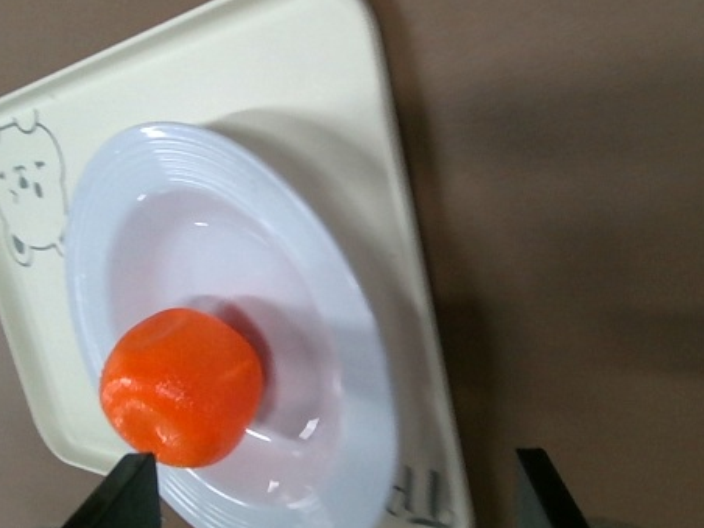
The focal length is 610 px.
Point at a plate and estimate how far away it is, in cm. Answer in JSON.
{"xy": [181, 221], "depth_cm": 30.6}
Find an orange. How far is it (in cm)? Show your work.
Position in the image: (181, 380)
Opposite edges: (113, 352), (249, 420)
Size in pixels = √((249 - 113)² + (420 - 352)²) = 152 px
Real size ≈ 6.7 cm
Distance from the camera = focal length · real size / size in pixels = 610 · 6.7 / 152 = 26.9 cm
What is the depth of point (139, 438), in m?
0.258
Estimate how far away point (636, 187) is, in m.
0.193
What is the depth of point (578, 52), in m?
0.192
